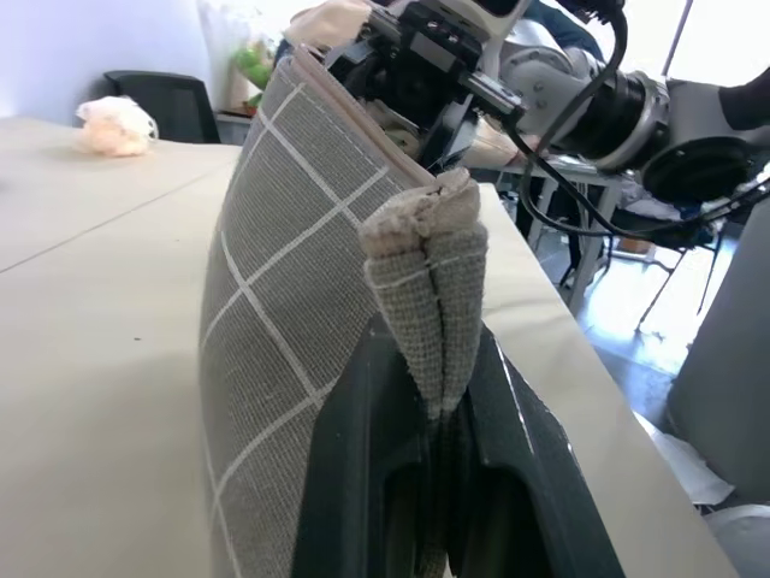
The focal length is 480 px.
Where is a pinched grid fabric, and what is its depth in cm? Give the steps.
Position in the image: (290, 306)
Opposite edges: (213, 553), (339, 118)
Size in pixels = √((339 − 213)² + (553 − 118)²) = 453 px
Real size ≈ 12.7 cm
Distance from the camera = focal length × real size / size in pixels = 480 × 12.7 / 453 = 13.5 cm
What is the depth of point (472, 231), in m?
0.061
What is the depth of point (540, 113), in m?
0.312
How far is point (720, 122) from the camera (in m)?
0.290
